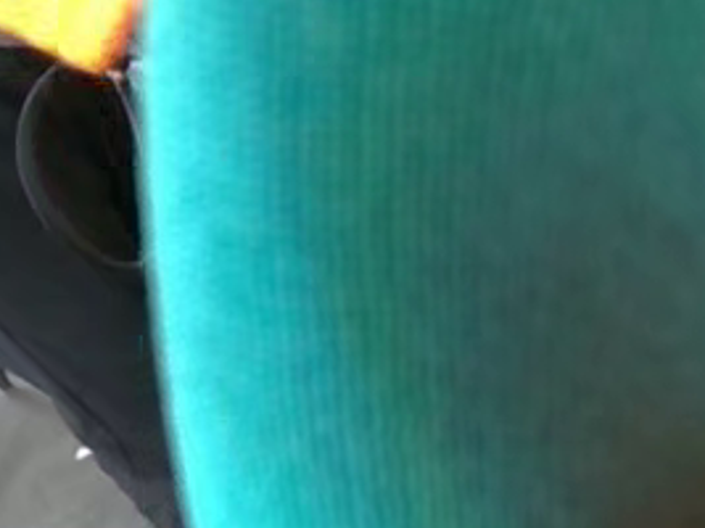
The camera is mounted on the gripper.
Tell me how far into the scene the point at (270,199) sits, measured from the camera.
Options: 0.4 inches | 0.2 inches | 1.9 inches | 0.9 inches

1.9 inches

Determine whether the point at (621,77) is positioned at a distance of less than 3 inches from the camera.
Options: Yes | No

Yes

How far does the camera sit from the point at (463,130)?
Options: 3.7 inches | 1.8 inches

1.8 inches

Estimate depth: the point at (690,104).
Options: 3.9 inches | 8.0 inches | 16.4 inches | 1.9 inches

1.9 inches

